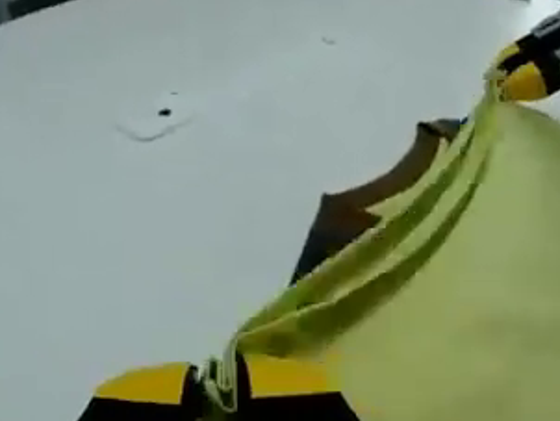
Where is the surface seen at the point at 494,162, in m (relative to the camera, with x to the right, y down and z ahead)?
(0.145, -0.029, 0.235)

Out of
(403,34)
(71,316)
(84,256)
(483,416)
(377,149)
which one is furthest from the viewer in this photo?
(403,34)

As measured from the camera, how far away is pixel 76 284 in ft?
0.524

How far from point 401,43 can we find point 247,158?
301 millimetres

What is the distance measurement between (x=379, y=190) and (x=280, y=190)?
0.055m

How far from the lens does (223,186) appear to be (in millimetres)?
218

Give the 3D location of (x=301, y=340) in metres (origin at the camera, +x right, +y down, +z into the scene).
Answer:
(0.009, 0.046, 0.135)

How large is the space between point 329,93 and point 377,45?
0.517 ft

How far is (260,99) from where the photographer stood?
0.298 metres

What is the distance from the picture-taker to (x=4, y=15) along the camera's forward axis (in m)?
1.242

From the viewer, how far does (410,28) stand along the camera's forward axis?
48.4cm

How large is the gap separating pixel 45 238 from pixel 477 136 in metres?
0.279

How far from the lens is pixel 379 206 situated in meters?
0.202

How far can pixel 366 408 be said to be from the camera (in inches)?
4.73

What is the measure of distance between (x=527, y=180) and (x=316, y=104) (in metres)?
0.167

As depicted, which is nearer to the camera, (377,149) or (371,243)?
(371,243)

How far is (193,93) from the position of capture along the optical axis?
0.303 m

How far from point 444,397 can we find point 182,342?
0.333 ft

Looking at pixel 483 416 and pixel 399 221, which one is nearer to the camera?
pixel 483 416

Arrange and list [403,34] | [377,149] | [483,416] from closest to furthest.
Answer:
[483,416] < [377,149] < [403,34]

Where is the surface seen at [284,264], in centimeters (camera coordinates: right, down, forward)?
(0.2, 2.4, 17.9)

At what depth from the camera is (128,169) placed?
0.225 meters

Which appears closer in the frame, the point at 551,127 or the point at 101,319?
the point at 101,319
